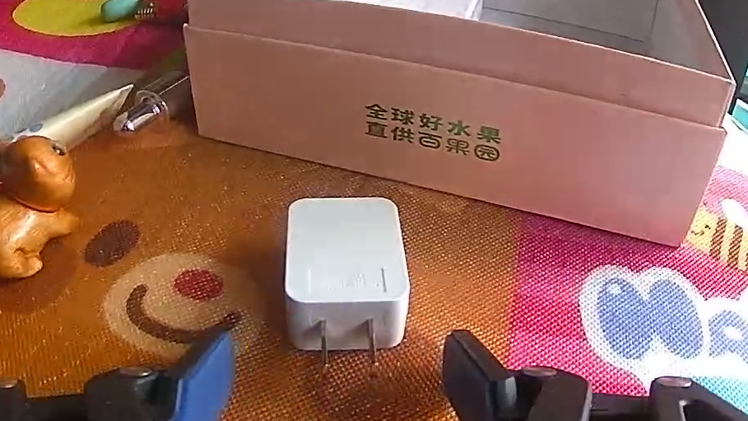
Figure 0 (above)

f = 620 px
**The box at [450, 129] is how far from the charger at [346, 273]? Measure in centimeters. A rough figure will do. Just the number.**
7

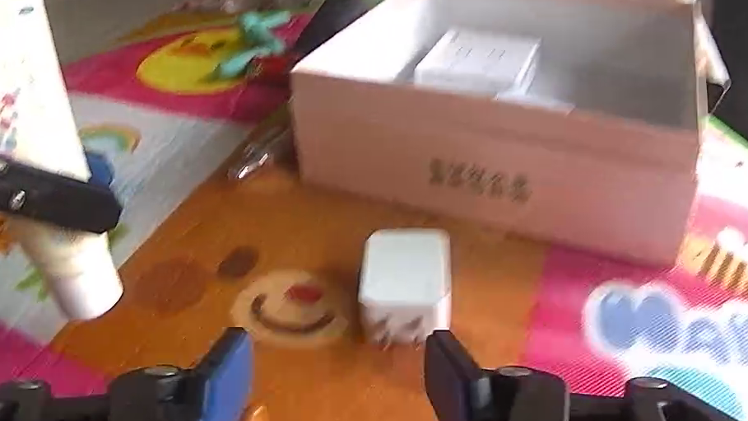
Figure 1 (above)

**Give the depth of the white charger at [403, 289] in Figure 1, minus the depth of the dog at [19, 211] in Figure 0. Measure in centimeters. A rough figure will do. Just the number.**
6

